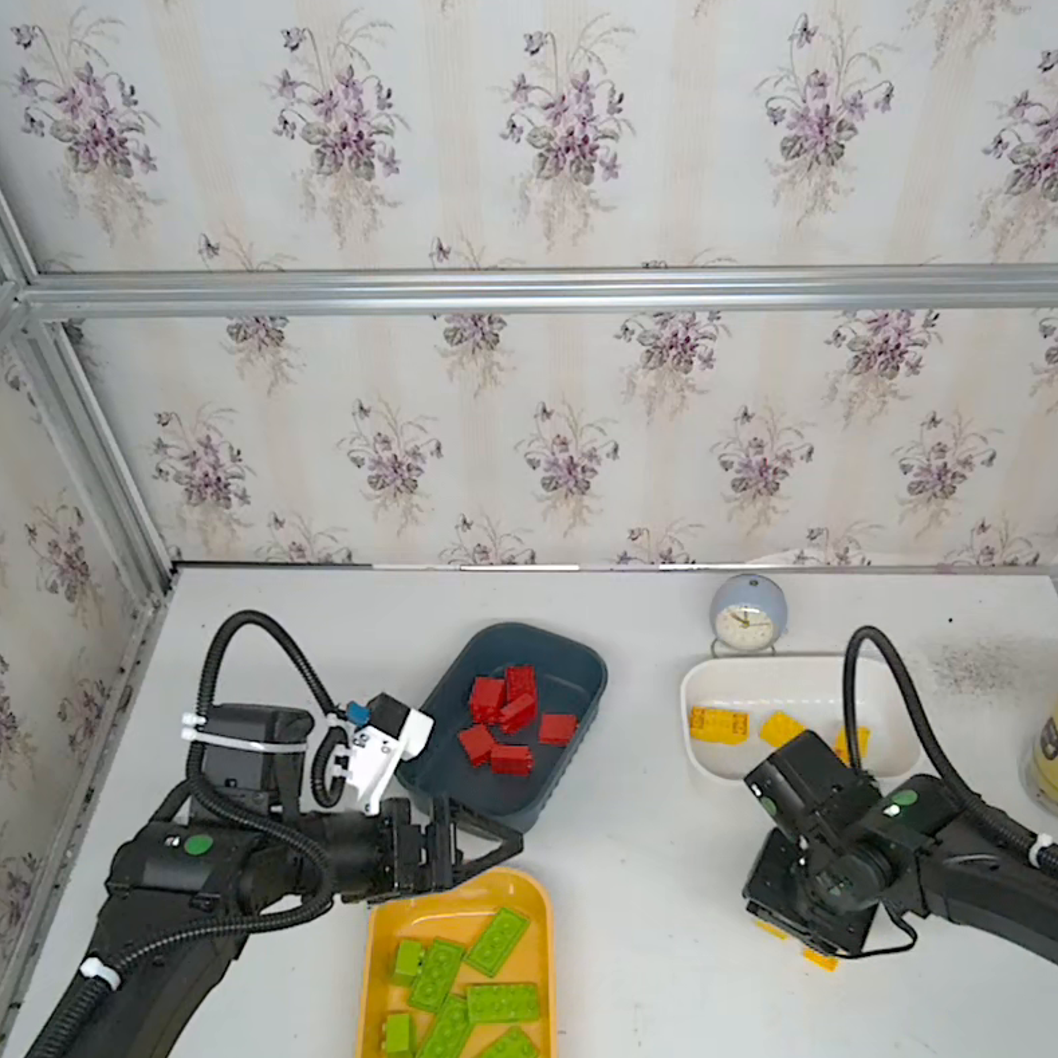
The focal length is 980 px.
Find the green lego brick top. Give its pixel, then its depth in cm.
(486, 1003), 85.8 cm
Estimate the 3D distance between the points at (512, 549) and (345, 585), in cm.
22.1
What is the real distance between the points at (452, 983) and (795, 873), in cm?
33.9
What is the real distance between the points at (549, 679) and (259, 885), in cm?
57.5
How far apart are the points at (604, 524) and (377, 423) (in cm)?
30.1
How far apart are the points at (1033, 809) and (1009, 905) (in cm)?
52.5
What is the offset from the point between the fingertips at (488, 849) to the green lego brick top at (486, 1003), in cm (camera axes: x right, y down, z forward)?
-1.4, 15.5, 10.7
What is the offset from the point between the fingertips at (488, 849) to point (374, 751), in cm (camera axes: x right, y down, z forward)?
-7.9, -7.8, -3.7
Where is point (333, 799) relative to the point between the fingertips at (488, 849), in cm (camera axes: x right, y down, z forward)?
-10.1, -4.7, -6.9
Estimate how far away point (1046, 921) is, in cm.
53.4
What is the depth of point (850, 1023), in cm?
88.5
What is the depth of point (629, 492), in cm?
121.4
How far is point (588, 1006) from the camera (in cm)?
89.4
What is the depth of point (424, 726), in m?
0.731
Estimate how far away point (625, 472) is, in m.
1.195
